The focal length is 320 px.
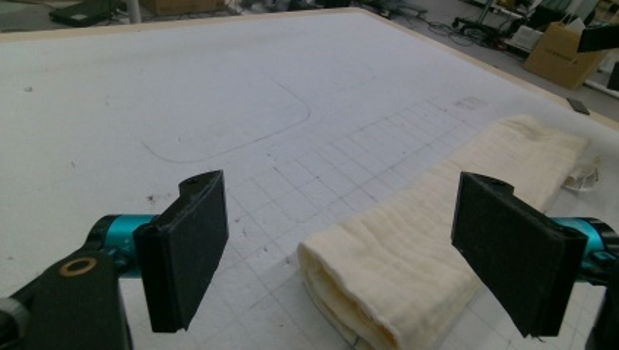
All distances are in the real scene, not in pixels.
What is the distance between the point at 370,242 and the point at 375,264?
13 mm

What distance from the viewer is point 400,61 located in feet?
1.423

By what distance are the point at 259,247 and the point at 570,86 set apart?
10.410ft

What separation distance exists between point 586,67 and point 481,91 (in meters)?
2.780

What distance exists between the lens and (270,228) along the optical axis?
18.8 centimetres

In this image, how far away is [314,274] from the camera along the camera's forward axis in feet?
0.514

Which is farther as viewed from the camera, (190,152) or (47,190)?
(190,152)

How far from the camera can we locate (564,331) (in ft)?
0.566

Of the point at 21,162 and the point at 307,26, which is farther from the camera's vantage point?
the point at 307,26

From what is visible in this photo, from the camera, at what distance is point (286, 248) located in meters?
0.179

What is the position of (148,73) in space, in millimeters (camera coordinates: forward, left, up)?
(290, 149, 93)

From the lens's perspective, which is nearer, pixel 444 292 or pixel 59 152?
pixel 444 292

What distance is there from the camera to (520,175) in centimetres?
24.6

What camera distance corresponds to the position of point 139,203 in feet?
0.602

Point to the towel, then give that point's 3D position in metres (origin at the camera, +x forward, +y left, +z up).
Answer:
(429, 234), at (0.182, -0.069, -0.034)

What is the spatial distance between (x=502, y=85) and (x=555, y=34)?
2716 mm

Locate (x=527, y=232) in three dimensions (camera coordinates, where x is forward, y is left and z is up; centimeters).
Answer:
(7.0, -4.8, -1.3)

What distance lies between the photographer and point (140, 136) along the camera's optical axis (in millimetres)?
226
